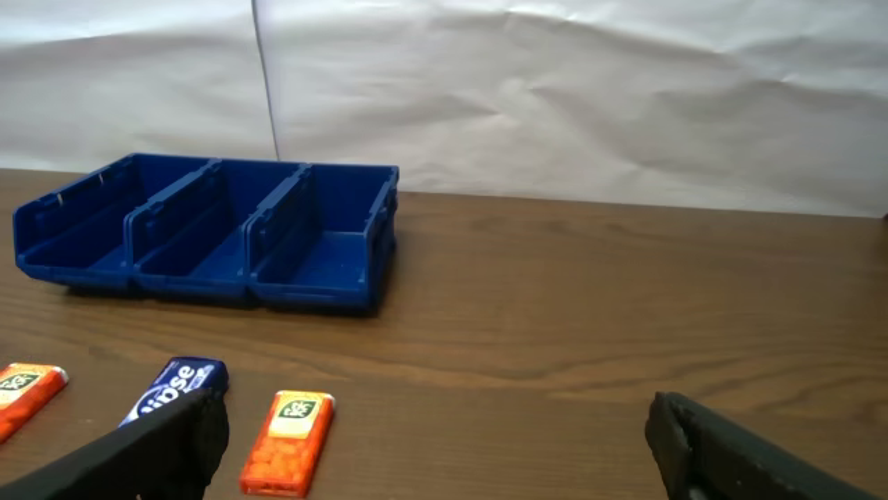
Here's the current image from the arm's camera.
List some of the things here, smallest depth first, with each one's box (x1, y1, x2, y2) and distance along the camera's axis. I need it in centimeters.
1. orange tic tac box: [240, 390, 334, 497], 25.5 cm
2. blue plastic bin: [14, 154, 398, 308], 40.7 cm

